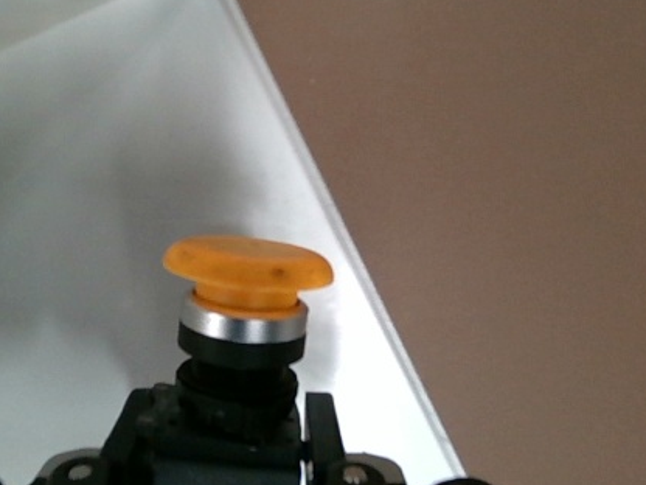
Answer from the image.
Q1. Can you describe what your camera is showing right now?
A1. A rounded orange piece with a wide flat top sits on a silver ring and a black base, which rises from black gripper hardware at the bottom of the view. Behind it is a white surface with soft shadows, and a plain brown area fills the right side beyond a slanted edge.

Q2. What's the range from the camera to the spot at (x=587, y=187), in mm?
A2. About 425 mm.

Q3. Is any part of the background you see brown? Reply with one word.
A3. Yes

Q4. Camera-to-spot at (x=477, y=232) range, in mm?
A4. About 416 mm.

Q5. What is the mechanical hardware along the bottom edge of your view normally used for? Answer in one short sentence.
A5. It looks like part of a gripper, which is normally used to grasp and hold objects.

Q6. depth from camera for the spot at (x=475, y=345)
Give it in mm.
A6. About 418 mm.

